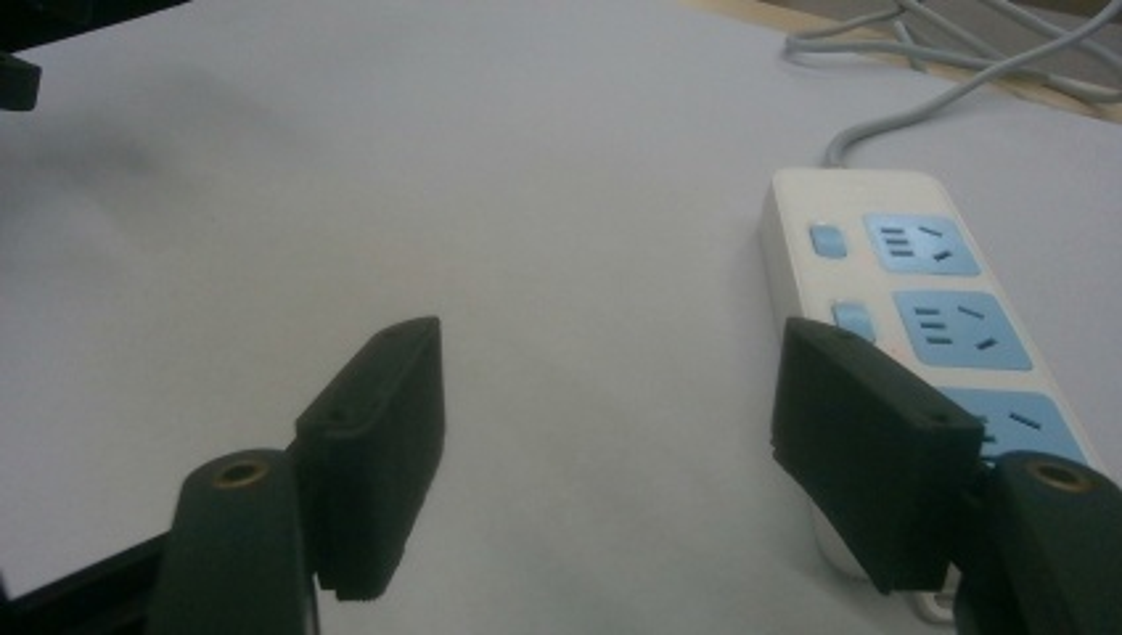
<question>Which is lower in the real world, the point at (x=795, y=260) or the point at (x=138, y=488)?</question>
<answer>The point at (x=138, y=488) is lower.</answer>
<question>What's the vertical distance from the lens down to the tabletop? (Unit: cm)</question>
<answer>The camera is at 17.6 centimeters.</answer>
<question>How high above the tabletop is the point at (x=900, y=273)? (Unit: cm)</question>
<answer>Its height is 3.0 centimeters.</answer>
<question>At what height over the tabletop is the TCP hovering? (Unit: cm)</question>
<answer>The tips are 8.7 centimeters up.</answer>
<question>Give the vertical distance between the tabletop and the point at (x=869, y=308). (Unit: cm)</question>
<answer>It's 3.0 centimeters up.</answer>
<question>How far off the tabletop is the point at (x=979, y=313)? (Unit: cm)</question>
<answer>It's 3.0 centimeters up.</answer>
